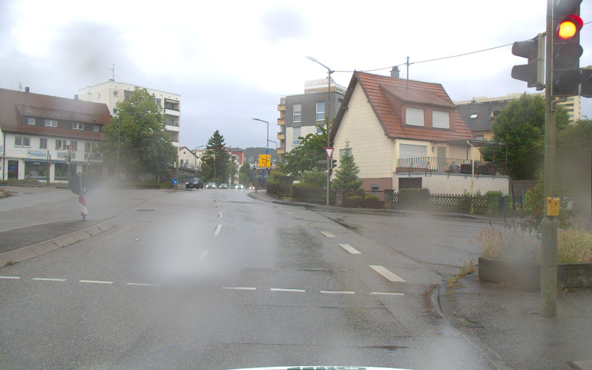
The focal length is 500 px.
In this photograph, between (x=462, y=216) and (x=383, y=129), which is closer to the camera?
(x=462, y=216)

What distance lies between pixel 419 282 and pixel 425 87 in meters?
32.8

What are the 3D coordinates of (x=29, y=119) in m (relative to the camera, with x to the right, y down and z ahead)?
(-38.35, -8.44, 70.35)

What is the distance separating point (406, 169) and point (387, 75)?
26.6ft

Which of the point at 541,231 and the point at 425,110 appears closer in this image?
the point at 541,231

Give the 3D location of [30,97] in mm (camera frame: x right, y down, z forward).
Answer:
(-40233, -11938, 73997)

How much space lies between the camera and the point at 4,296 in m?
6.36

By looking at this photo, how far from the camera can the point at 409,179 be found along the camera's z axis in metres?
31.8

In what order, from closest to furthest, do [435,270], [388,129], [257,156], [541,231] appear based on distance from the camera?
[541,231], [435,270], [388,129], [257,156]

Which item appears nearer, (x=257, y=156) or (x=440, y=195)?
(x=440, y=195)

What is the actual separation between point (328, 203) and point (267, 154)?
31654mm

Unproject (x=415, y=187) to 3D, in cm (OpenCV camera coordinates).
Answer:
(679, 31, 2940)

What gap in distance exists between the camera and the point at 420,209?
27.7m

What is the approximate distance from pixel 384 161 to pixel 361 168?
2.60 metres

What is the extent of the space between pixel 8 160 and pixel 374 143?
55.7 m

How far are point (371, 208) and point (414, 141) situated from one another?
771 cm

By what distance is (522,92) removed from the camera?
4096cm

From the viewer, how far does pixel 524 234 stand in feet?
24.6

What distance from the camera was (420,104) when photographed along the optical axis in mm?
34477

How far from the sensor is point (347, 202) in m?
30.9

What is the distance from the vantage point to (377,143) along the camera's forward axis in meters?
34.2

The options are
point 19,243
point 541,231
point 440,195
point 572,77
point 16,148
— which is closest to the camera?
point 572,77

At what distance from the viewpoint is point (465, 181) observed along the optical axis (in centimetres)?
3149
